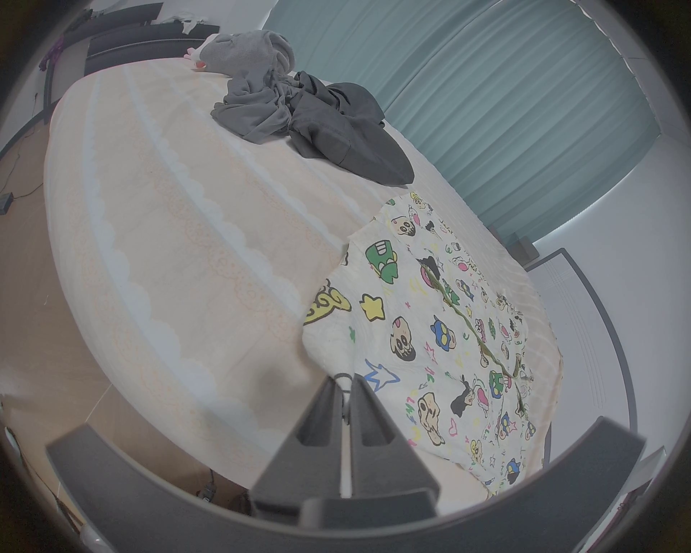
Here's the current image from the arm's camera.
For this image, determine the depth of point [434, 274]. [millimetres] 241
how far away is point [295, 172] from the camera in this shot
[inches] 8.0
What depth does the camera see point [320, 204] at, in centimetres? 19.8
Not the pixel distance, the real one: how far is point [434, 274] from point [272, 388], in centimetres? 23.0
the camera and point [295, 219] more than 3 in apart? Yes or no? yes
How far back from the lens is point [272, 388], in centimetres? 9.5
